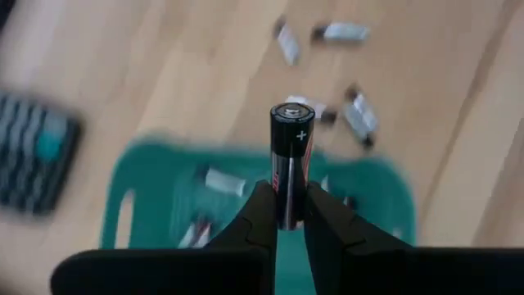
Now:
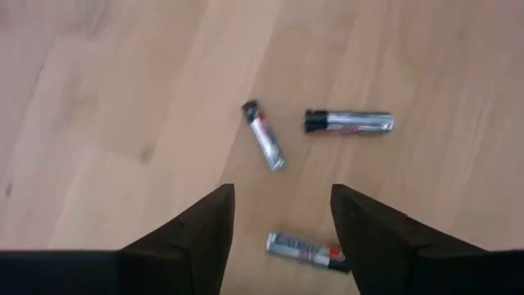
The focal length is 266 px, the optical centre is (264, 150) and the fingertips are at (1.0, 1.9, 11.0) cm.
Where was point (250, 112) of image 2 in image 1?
[277, 31]
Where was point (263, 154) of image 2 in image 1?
[284, 57]
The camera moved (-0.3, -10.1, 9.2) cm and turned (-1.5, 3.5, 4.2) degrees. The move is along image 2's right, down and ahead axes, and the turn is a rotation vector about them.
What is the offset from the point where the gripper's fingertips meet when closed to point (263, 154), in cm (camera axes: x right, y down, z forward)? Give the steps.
Match in image 1: (284, 57)
Lens distortion: small
Without the rotation = (284, 57) rotated by (1.5, -3.5, -4.2) degrees = (261, 49)
Shift in y = 49 - 154 = -105 px
Pixels from centre = 49 - 150 = -101 px
Depth = (focal length × move down - pixels from centre × move ahead) / shift = (266 × (-10.1) - (-101) × 9.2) / (-105) = (-2686.6 - (-929.2)) / (-105) = -1757.4 / (-105) = 16.7 cm
Right of the camera = (x - centre x) × depth / focal length = (263 - 264) × 16.7 / 266 = -0.1 cm
Down from the camera = (y - centre y) × depth / focal length = (154 - 150) × 16.7 / 266 = 0.3 cm
From the fingertips = (right, down, depth) - fingertips = (-0.1, 0.3, 16.7) - (1.0, 1.9, 11.0) = (-1.1, -1.6, 5.7) cm
Between the fingers? no
